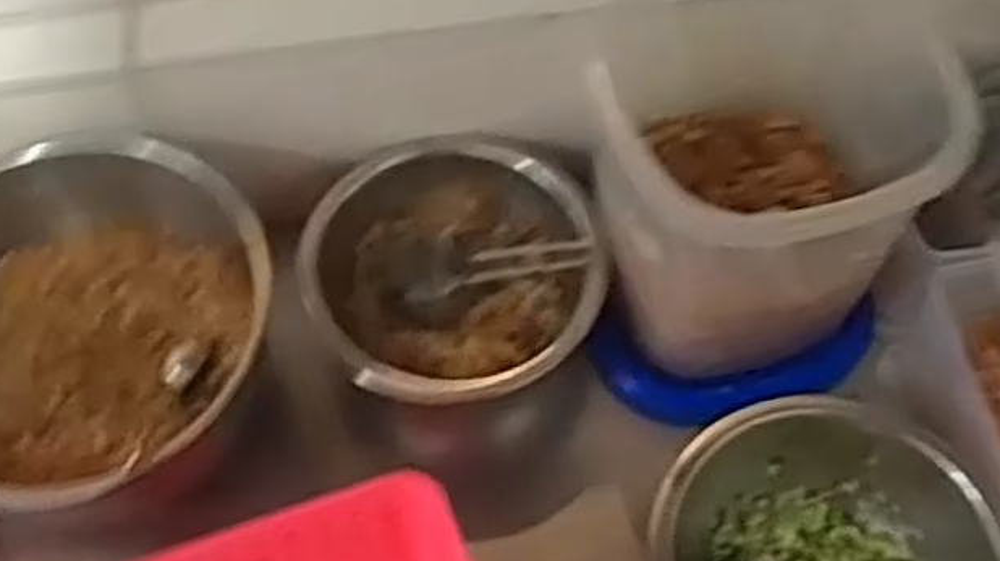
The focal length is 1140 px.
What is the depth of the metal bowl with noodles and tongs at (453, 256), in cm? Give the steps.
Endpoints: (296, 268), (610, 268)
True size ≈ 18.6 cm
Apparent size = 610 - 296 = 314 px
Depth = focal length * true size / apparent size = 1140 * 18.6 / 314 = 67.5 cm
